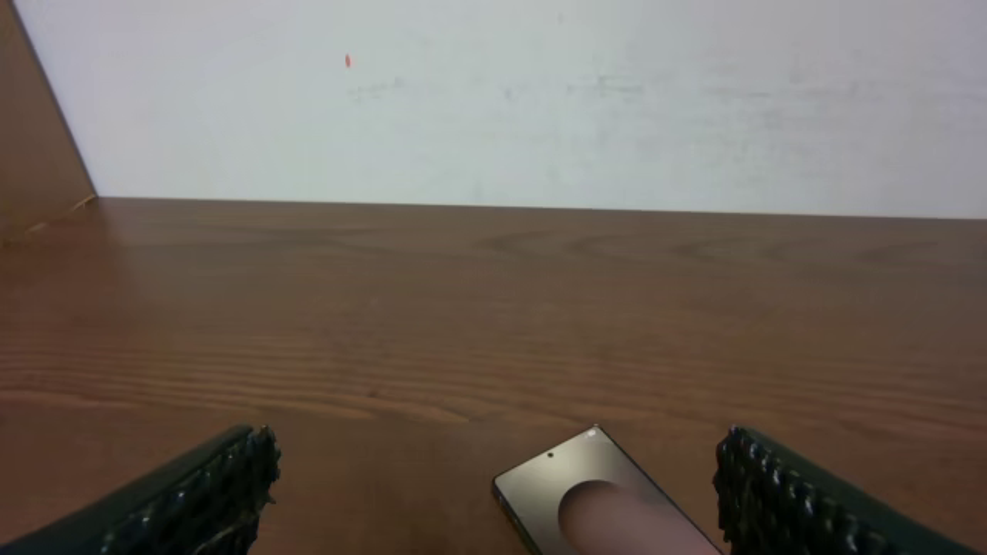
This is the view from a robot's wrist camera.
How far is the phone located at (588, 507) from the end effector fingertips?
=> The gap is 19.0 cm.
